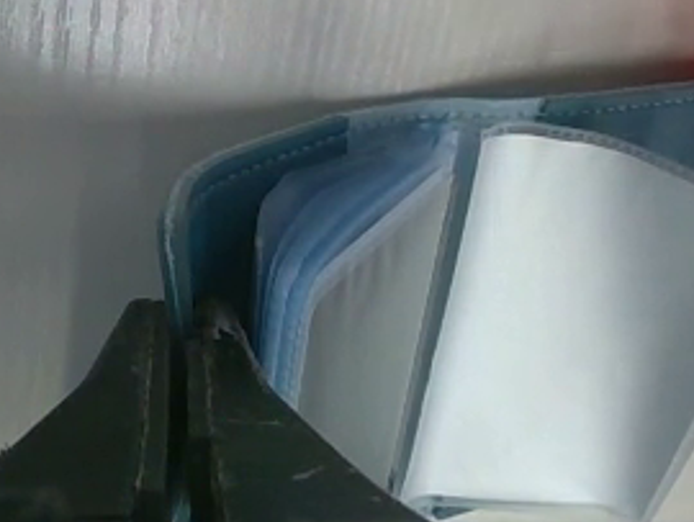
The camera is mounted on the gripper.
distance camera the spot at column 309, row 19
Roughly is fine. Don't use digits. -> One hundred sixty millimetres.
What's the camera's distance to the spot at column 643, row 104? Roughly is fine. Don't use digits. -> Two hundred seven millimetres.
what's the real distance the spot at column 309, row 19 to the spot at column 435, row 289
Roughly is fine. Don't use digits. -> Fifty millimetres.
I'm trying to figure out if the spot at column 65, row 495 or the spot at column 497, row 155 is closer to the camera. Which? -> The spot at column 65, row 495.
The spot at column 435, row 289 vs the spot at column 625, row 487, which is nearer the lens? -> The spot at column 435, row 289.
